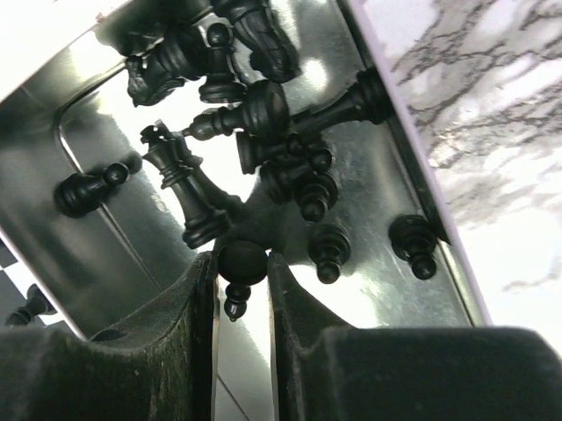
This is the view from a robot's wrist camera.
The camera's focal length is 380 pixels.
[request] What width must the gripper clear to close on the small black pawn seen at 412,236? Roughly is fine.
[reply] 14 mm
